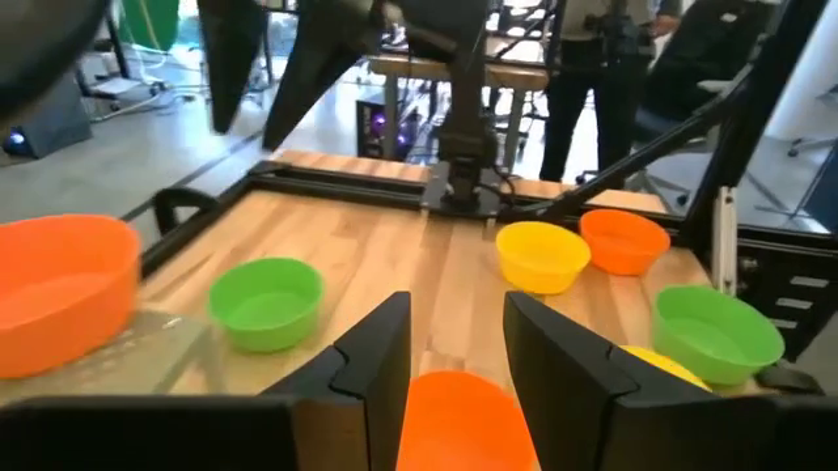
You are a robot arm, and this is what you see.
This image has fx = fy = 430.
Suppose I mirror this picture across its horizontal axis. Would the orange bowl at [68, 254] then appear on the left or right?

Left

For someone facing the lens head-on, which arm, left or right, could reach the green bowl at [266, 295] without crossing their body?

Right

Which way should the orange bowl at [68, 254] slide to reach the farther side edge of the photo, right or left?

Right

